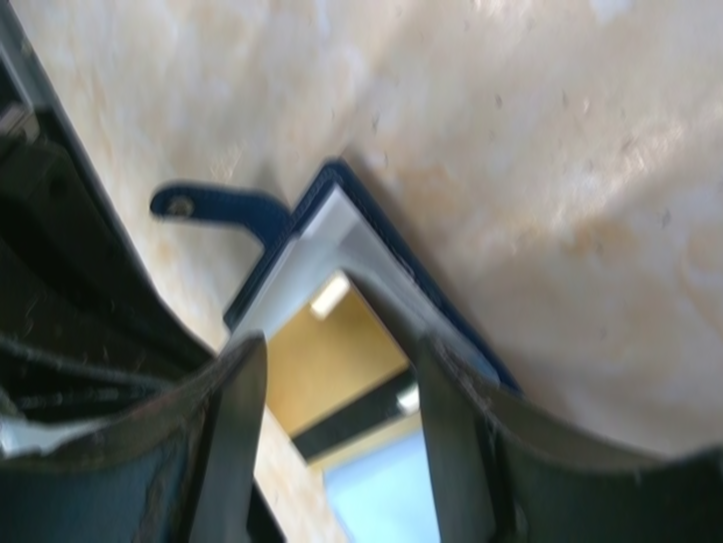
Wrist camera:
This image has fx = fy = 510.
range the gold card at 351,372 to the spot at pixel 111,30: 21.4 centimetres.
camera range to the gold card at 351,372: 16.5 centimetres.
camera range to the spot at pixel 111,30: 25.0 centimetres.
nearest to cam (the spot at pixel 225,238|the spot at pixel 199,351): The spot at pixel 199,351.
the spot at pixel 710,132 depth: 10.1 centimetres.
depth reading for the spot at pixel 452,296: 15.0 centimetres.
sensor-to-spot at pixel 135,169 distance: 26.5 centimetres.
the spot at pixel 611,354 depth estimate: 12.3 centimetres.
